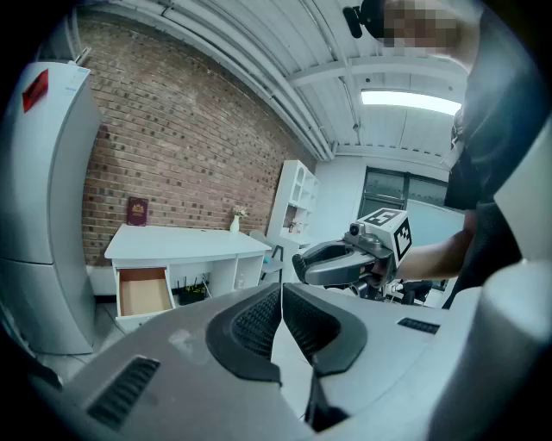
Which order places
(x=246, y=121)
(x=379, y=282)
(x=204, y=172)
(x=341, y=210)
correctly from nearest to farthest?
(x=379, y=282)
(x=204, y=172)
(x=246, y=121)
(x=341, y=210)

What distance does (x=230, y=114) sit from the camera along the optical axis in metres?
1.14

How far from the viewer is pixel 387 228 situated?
0.16m

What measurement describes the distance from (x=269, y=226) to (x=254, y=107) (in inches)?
65.82

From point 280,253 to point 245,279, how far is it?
0.63m

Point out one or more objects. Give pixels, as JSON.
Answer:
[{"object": "drawer", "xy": [142, 292]}]

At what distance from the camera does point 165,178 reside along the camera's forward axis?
874mm

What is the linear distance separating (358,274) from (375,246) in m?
0.05

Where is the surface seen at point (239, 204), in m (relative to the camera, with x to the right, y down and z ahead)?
(-0.490, -0.200, 1.566)

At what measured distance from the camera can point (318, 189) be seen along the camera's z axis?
9.091 ft

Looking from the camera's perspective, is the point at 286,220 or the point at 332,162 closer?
the point at 286,220

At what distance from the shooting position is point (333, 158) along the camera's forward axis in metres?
2.50

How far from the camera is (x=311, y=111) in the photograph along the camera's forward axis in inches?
67.68

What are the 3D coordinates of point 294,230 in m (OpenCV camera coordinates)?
(0.297, 0.186, 2.463)

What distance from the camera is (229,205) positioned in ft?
4.80

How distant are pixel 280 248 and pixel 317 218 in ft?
4.24

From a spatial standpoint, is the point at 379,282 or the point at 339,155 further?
the point at 339,155

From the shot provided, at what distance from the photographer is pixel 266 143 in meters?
1.65
